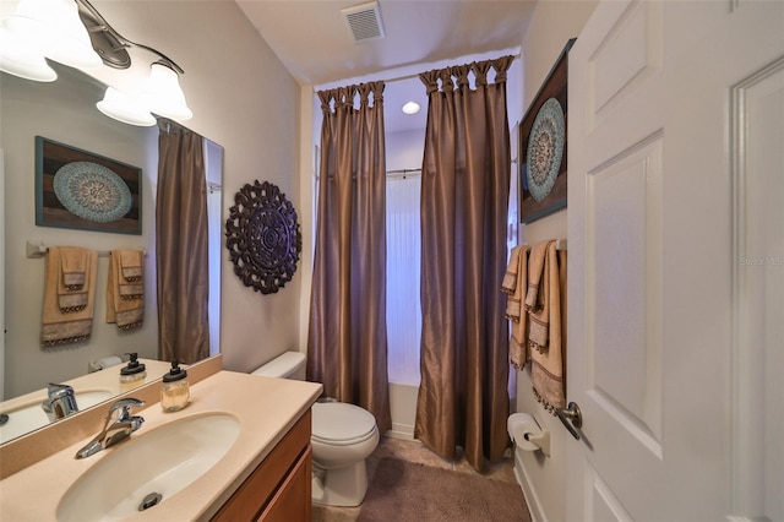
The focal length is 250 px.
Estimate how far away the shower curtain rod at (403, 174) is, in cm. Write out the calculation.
Edge pixels: (386, 174), (421, 172)
Actual size: about 25.6 cm
Apparent size = sqrt((421 - 386)^2 + (174 - 172)^2) = 35 px
Depth = focal length * actual size / apparent size = 250 * 25.6 / 35 = 182.9 cm
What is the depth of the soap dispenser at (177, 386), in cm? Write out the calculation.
Edge pixels: (175, 359), (175, 411)
Actual size: about 17.9 cm
Apparent size = 411 - 359 = 52 px
Depth = focal length * actual size / apparent size = 250 * 17.9 / 52 = 86.1 cm
